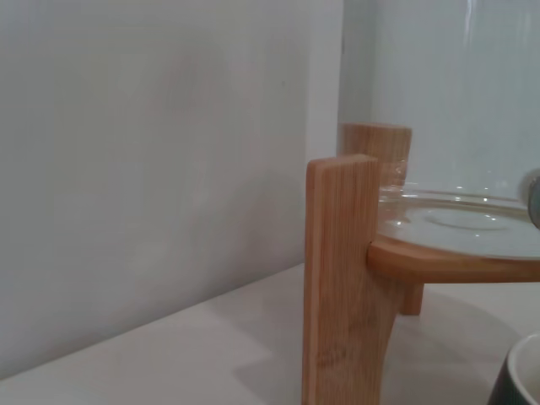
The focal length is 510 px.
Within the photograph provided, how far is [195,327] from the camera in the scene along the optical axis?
1.201 ft

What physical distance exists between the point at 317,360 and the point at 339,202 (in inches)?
3.13

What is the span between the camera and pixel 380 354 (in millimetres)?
270

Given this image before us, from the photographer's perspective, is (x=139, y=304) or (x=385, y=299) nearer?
(x=385, y=299)

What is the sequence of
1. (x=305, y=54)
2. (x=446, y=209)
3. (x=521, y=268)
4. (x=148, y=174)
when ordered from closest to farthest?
(x=521, y=268)
(x=446, y=209)
(x=148, y=174)
(x=305, y=54)

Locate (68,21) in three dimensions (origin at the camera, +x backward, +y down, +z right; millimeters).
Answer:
(-300, -106, -113)

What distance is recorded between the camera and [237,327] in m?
0.367

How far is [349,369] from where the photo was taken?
261 mm

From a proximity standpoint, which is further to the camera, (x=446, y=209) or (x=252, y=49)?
(x=252, y=49)

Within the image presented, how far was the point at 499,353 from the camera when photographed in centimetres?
34.2

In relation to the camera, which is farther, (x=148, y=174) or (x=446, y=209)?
(x=148, y=174)

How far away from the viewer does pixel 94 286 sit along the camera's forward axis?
0.353m

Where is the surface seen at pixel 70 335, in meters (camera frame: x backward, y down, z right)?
(-0.349, 0.088, -0.130)

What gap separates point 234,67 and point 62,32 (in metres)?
0.130

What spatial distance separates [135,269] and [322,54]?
0.798 ft

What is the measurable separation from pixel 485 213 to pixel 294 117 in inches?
8.20

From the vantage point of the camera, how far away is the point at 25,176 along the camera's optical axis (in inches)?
12.01

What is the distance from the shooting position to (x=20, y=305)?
32.2 centimetres

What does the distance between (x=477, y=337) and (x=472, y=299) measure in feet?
0.186

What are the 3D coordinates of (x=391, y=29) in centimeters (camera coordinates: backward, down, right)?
(-24.1, -8.2, 5.9)

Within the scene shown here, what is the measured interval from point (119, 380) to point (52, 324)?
2.56 inches

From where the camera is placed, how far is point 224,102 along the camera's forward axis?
39.0cm

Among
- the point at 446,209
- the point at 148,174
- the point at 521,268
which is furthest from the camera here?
the point at 148,174
